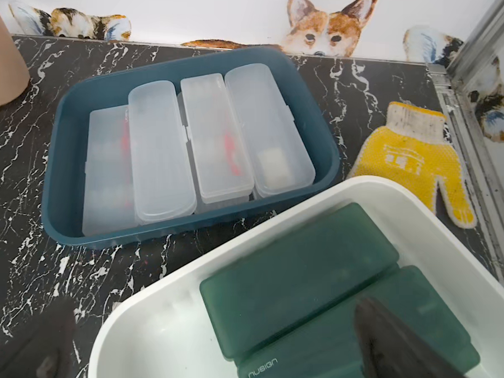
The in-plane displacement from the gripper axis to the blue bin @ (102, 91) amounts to 18 cm to the left and 4 cm down.
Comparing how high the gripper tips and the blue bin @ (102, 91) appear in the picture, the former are lower.
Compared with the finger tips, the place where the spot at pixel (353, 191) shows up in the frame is higher.
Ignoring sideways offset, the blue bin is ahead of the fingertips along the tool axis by 38 cm.
